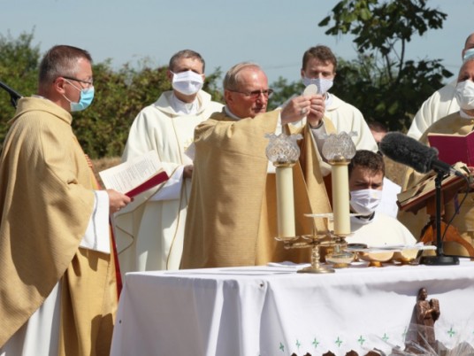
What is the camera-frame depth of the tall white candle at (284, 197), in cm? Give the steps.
Opposite edges: (283, 165), (286, 239)
True span parallel to the image plane: about 32.3 cm
Span in pixels = sqrt((286 - 283)^2 + (239 - 165)^2) = 74 px
Focal length: about 1680 px
Distance = focal length * true span / span in pixels = 1680 * 32.3 / 74 = 733.3 cm
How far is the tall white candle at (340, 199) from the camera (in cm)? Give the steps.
Opposite edges: (339, 162), (341, 236)
True span parallel to the image plane: about 32.4 cm
Span in pixels = sqrt((341 - 339)^2 + (236 - 162)^2) = 74 px
Distance = focal length * true span / span in pixels = 1680 * 32.4 / 74 = 735.6 cm
